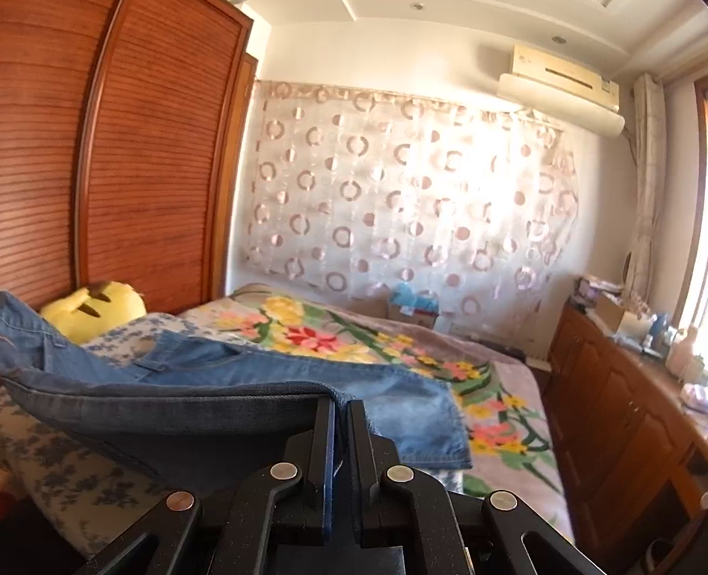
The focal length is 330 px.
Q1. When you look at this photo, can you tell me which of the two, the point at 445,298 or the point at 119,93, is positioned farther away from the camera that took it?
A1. The point at 445,298.

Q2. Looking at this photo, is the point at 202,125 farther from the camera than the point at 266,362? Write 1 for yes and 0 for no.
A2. 1

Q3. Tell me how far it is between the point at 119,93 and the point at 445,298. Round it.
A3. 7 ft.

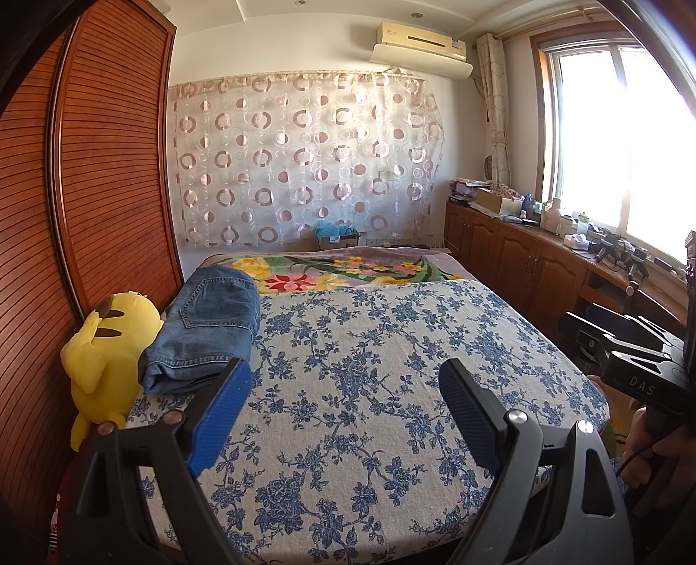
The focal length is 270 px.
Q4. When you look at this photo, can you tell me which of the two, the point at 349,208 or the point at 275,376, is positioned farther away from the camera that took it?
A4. The point at 349,208.

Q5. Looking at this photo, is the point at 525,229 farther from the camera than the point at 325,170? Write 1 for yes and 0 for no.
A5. 0

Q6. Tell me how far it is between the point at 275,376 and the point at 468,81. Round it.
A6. 9 ft.

